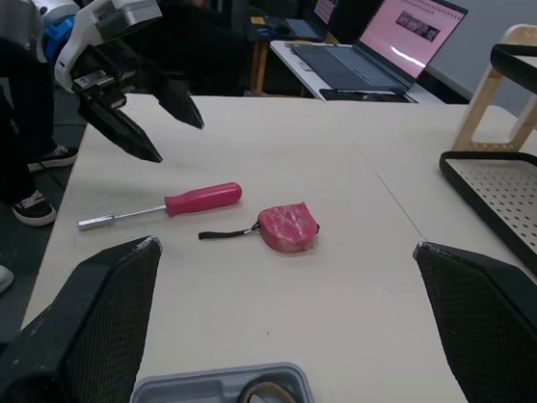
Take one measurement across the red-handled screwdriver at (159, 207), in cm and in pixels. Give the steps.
Physical size ≈ 17.1 cm
Endpoints: (77, 225), (241, 191)
Apparent size = √((241 - 77)² + (225 - 191)²) = 167 px
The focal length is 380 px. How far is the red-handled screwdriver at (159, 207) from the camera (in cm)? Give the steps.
Depth = focal length · physical size / apparent size = 380 · 17.1 / 167 = 38.9 cm
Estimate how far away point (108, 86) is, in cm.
32.8
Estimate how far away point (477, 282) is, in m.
0.08
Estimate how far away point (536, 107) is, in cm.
50.7
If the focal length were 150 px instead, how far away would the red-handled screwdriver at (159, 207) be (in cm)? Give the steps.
Depth = focal length · physical size / apparent size = 150 · 17.1 / 167 = 15.4 cm
